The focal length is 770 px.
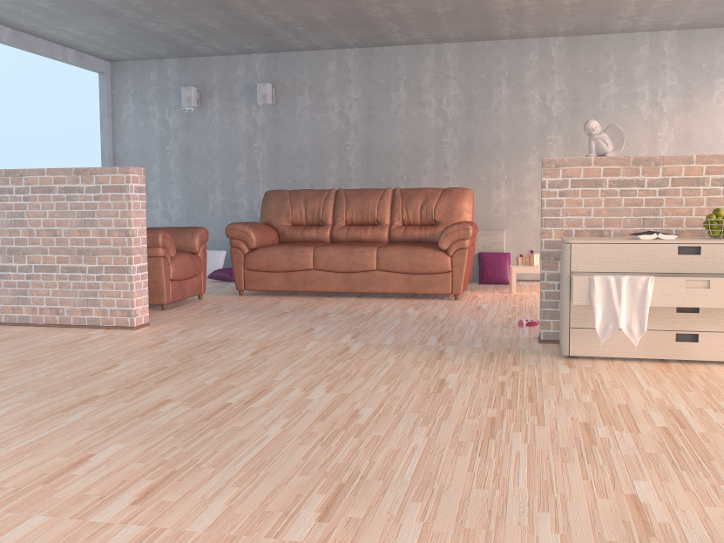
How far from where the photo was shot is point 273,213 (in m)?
7.48

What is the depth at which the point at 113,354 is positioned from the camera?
4170 mm

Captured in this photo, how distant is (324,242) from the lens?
7.30 metres

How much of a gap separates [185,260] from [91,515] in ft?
14.2

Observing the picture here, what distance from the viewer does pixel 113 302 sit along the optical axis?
5024 millimetres

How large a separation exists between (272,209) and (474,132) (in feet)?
7.45

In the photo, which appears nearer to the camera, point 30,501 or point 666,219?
point 30,501

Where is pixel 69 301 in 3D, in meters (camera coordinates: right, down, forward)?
(-1.95, 0.20, 5.09)

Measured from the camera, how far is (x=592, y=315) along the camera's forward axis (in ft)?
13.0

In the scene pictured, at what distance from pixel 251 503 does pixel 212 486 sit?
18 centimetres

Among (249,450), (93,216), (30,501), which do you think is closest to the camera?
(30,501)

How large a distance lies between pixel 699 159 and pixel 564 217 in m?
0.76

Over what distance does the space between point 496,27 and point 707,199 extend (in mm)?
3705

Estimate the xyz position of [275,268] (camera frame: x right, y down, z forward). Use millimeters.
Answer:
(-758, -23, 6763)

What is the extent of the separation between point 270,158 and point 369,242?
6.77 ft

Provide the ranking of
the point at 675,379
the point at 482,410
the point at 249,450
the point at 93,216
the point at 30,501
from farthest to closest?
the point at 93,216, the point at 675,379, the point at 482,410, the point at 249,450, the point at 30,501

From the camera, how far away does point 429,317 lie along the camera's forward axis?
5.50 meters

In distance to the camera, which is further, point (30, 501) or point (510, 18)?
point (510, 18)

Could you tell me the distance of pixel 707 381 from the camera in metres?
3.50

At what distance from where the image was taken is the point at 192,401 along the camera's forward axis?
3.16 meters

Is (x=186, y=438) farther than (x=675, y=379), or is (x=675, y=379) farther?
(x=675, y=379)

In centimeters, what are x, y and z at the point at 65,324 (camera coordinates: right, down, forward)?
(-198, 35, 511)

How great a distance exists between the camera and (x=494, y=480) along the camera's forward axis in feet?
7.37
